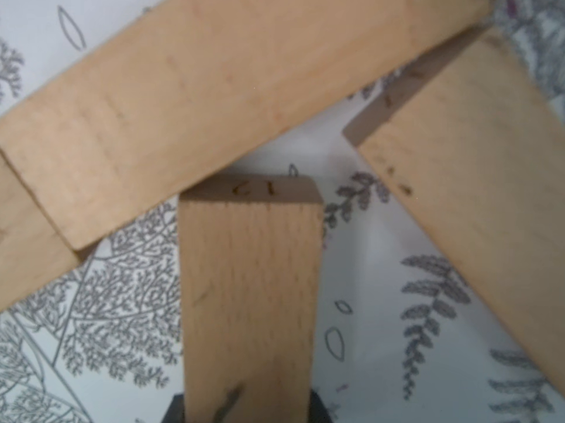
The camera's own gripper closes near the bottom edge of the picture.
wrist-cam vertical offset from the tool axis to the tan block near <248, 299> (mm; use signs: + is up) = +40
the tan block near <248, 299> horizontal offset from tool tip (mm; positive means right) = +1
